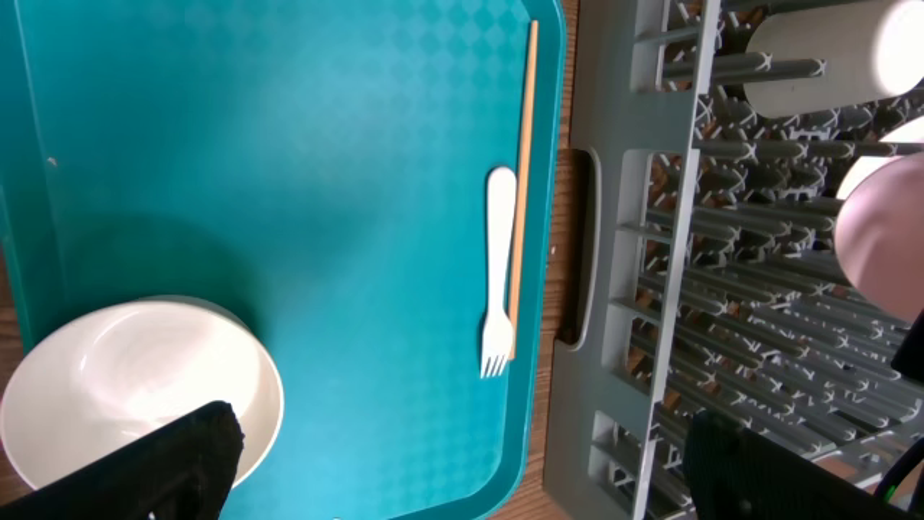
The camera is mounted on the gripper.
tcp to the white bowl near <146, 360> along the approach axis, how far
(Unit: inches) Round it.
~6 inches.
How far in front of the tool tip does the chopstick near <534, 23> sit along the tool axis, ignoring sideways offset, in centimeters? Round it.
~27 centimeters.
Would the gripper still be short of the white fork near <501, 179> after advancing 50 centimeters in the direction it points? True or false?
False.
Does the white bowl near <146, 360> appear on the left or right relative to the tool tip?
Left.
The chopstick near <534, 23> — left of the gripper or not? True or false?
False.
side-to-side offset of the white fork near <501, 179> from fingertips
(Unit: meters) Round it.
0.03 meters right.
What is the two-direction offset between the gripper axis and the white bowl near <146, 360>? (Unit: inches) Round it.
7 inches left; 4 inches down.
